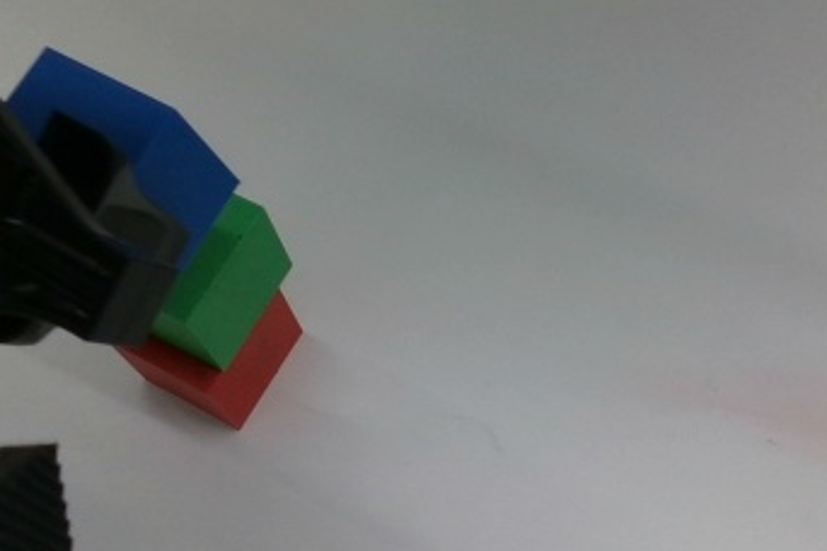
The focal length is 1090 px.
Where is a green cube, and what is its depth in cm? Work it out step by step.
Pixel: (233, 276)
Edge pixels: (185, 351), (268, 218)
Size in the image = √((268 − 185)² + (351 − 218)²) = 157 px
True size ≈ 5.8 cm
Depth = focal length × true size ÷ size in the image = 1090 × 5.8 ÷ 157 = 40.3 cm
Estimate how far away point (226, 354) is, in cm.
41.9
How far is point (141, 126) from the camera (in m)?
0.311
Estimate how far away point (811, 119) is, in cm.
50.8
